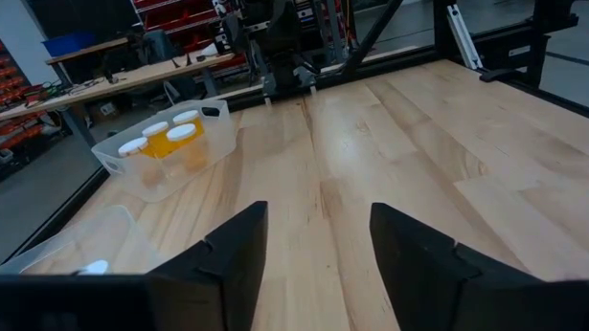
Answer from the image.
foreground pick, pixel [519, 222] vs pixel [431, 108]:
Pixel [519, 222].
3D dist pixel [77, 9] to pixel [431, 108]:
440.9 cm.
measured depth of pixel [71, 247]:
40.3 cm.
depth reading for pixel [100, 146]:
49.5 cm.
camera depth of pixel [147, 90]:
359.4 cm.
pixel [147, 90] ↔ pixel [71, 247] distance:
362.7 cm.
